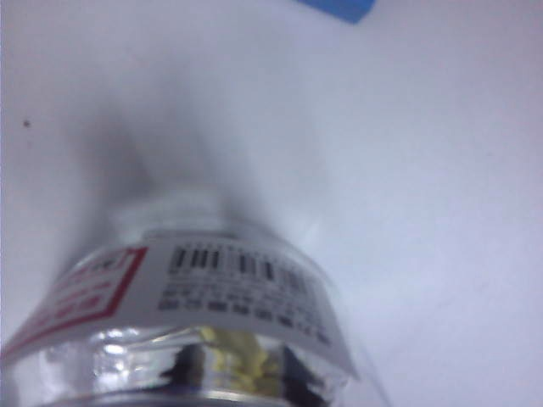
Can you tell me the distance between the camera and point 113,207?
0.334ft

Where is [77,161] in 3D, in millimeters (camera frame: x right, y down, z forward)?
(-50, -11, 97)

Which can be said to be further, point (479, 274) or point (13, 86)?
point (479, 274)

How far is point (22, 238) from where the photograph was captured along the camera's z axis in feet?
0.334

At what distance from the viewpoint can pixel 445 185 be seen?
109 millimetres

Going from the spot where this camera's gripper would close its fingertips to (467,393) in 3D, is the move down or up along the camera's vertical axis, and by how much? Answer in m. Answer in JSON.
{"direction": "down", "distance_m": 0.029}

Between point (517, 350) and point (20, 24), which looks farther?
point (517, 350)

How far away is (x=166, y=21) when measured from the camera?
89 millimetres

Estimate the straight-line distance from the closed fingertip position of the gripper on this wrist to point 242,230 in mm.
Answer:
33

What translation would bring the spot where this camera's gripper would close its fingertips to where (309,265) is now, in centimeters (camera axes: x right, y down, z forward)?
(1.8, -2.0, 1.8)

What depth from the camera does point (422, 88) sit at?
0.327 ft

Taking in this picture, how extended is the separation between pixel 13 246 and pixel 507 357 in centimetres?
15.8

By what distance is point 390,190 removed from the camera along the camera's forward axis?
108 mm

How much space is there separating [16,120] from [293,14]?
71mm

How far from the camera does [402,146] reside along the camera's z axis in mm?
104

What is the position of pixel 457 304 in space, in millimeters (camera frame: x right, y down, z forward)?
(57, 32, 123)

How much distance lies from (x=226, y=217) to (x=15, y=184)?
2.09 inches

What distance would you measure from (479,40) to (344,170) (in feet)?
0.152

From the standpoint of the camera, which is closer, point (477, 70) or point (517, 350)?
point (477, 70)

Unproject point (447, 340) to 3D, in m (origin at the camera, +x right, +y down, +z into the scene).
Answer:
(0.056, 0.045, 0.128)

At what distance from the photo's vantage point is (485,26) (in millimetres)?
96

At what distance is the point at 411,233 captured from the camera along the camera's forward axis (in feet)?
0.372

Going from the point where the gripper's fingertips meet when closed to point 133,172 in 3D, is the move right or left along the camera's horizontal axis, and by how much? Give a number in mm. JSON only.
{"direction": "left", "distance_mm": 28}

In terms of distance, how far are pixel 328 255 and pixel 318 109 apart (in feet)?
0.138

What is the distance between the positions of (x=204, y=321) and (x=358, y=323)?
61 mm
